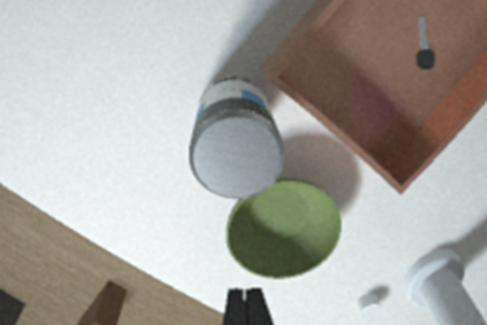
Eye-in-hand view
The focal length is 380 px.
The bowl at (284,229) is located 299 mm from the end effector's fingertips.
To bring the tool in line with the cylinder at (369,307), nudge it right.
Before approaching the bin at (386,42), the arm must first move 153 mm right and 68 mm up.
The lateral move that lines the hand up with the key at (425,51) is 197 mm right.
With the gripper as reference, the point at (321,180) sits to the right.
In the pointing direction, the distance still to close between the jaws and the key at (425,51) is 251 mm.
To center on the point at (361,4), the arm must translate right.
